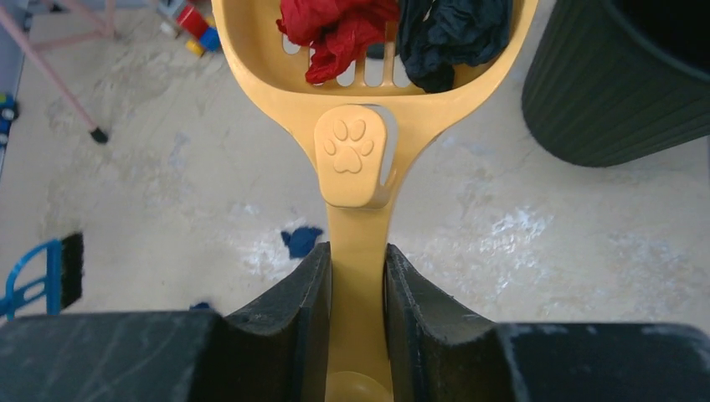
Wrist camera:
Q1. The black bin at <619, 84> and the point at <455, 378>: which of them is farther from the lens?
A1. black bin at <619, 84>

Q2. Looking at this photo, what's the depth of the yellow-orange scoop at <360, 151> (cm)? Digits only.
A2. 9.6

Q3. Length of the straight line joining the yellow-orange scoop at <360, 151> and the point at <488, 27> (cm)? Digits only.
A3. 5.3

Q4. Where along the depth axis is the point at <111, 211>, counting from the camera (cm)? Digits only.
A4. 59.4

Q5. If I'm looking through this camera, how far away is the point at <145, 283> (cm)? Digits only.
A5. 56.5

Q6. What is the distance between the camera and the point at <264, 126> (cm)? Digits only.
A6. 56.8

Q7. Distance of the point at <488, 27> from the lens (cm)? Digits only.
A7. 10.4

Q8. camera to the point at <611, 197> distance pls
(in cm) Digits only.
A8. 46.9

